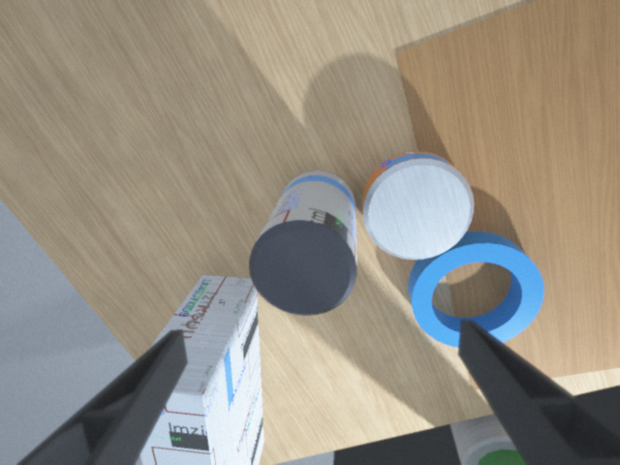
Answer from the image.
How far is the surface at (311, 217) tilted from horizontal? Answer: 89°.
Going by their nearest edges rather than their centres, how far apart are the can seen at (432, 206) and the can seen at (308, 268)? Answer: 0.6 centimeters.
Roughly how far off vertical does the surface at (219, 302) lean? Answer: 0°.
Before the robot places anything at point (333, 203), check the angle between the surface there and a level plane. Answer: 90°.
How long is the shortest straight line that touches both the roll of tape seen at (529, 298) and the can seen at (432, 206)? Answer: 0.6 centimeters.
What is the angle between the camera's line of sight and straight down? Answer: 25°.
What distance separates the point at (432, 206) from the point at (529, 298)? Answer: 12.8 centimeters.
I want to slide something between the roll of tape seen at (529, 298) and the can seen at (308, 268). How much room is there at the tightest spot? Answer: 7.2 centimeters.
